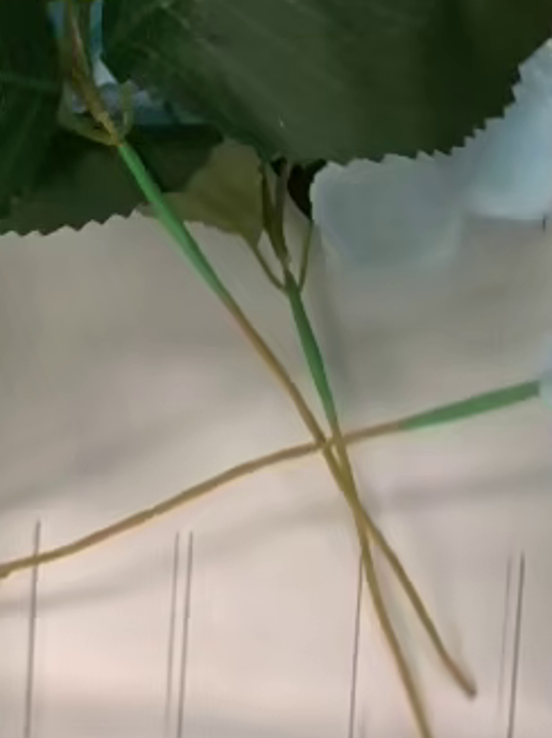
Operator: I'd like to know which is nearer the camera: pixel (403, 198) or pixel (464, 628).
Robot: pixel (403, 198)
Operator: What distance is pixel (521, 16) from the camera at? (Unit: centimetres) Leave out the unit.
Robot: 17.6
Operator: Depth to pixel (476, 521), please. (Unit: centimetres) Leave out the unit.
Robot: 29.0
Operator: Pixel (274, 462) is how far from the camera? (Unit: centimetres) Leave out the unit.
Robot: 29.2
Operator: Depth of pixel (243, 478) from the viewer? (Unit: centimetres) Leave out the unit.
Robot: 29.2
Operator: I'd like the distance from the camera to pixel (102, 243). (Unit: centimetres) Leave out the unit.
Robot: 29.6
